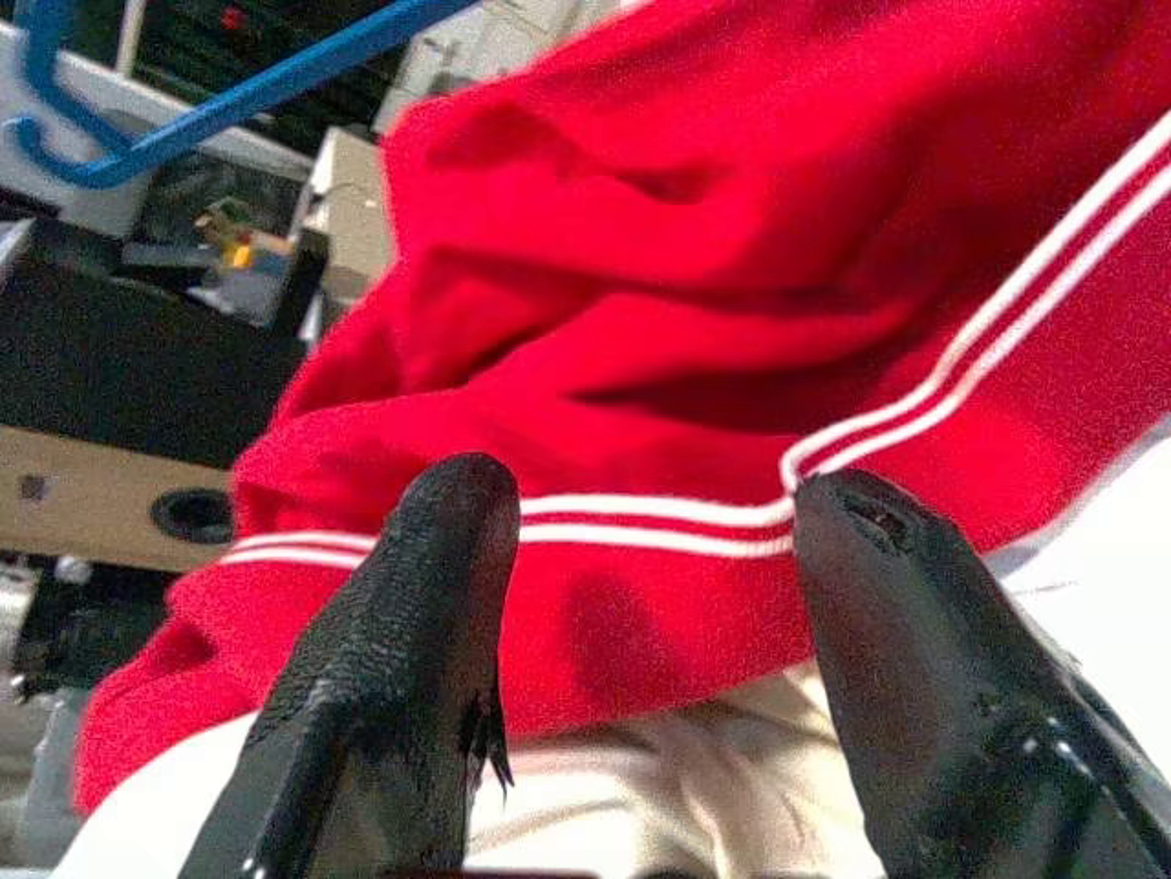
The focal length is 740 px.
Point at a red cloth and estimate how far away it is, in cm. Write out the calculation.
Pixel: (692, 242)
Endpoints: (564, 50), (675, 704)
Apparent span = sqrt((675 - 564)^2 + (704 - 50)^2) = 663 px
Real span: about 13.7 cm
Distance = focal length * real span / apparent span = 740 * 13.7 / 663 = 15.3 cm
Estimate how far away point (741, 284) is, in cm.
14.0
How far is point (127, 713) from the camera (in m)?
0.214
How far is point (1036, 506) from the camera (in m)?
0.129
